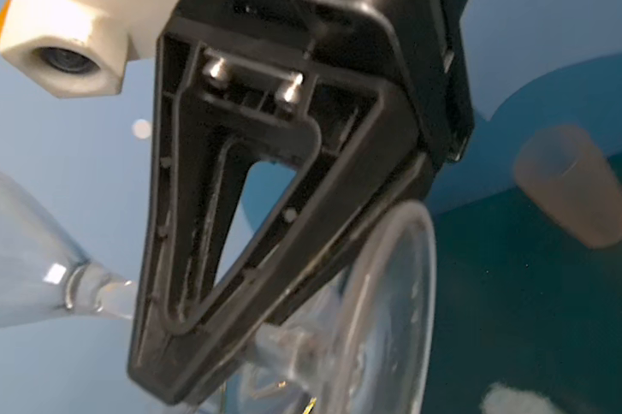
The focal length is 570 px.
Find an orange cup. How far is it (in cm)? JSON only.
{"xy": [574, 197], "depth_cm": 58.5}
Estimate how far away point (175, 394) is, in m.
0.120
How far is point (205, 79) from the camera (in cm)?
13.2
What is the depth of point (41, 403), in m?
0.582
